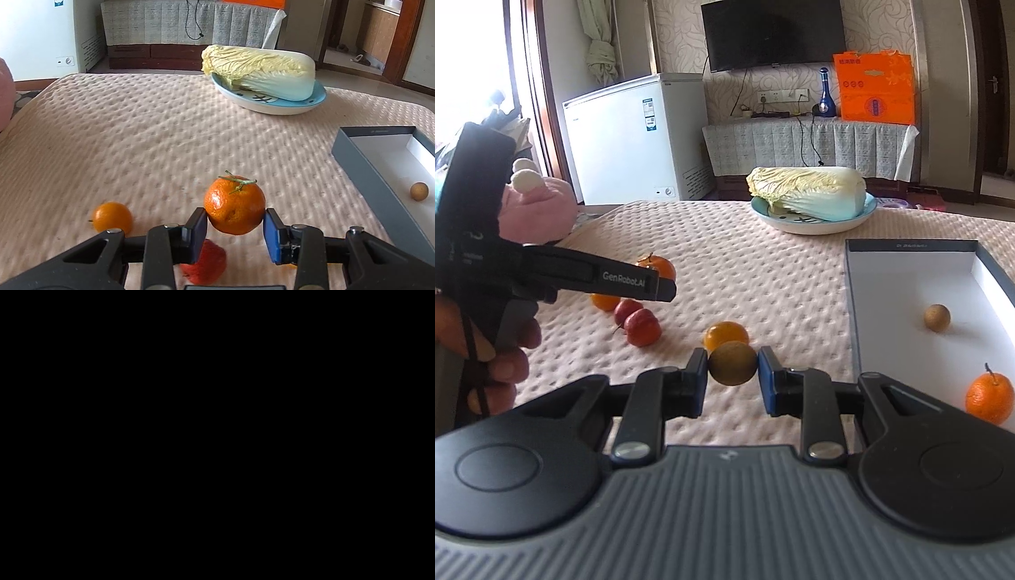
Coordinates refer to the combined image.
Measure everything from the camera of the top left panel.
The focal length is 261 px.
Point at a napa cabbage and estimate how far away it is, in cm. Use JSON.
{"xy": [261, 71], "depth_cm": 39.7}
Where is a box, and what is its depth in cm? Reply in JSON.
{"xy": [354, 147], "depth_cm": 28.1}
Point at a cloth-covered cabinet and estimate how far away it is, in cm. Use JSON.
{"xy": [187, 22], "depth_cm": 148.9}
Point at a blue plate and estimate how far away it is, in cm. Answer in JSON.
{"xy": [318, 99], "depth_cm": 41.8}
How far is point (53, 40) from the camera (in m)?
1.236
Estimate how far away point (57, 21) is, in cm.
116.7
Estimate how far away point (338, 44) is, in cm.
309.5
